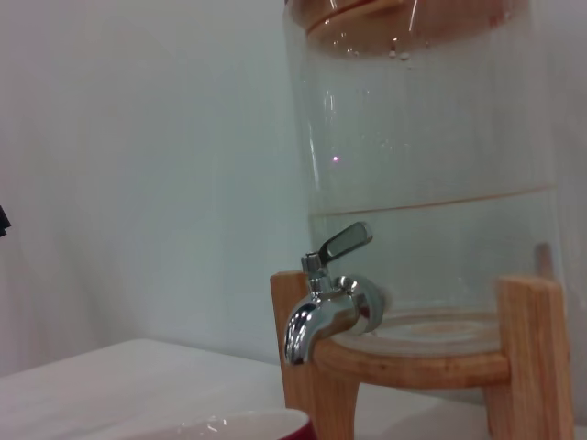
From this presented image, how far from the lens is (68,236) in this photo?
1.004 m

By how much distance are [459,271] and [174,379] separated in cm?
45.1

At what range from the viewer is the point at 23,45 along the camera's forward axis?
1.013m

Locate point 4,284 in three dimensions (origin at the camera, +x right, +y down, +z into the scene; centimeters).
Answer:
(-67.9, 14.2, 128.7)

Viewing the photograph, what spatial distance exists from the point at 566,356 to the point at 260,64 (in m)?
0.442

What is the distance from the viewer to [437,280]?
301 millimetres

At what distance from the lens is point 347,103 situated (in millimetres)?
310

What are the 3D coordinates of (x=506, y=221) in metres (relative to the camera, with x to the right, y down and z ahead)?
(0.110, -0.001, 0.298)

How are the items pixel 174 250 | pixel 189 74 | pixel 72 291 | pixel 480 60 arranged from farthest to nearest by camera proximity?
pixel 72 291, pixel 174 250, pixel 189 74, pixel 480 60

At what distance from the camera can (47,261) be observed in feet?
3.575

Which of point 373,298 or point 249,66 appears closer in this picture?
point 373,298

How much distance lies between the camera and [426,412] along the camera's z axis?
0.478 m

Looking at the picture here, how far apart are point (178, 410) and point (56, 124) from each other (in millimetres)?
626

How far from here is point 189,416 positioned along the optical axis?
1.734ft

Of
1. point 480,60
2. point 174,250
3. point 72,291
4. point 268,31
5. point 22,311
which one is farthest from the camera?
point 22,311

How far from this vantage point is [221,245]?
2.279 feet

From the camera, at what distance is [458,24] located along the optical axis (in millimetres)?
281

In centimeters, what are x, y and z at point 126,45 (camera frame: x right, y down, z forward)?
(-23.9, -24.5, 77.1)

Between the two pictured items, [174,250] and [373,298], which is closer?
[373,298]

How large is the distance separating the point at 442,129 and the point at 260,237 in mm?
376

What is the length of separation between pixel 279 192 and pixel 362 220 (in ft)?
1.010

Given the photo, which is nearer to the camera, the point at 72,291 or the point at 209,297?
the point at 209,297

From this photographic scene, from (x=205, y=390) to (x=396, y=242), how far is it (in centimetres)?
37.4
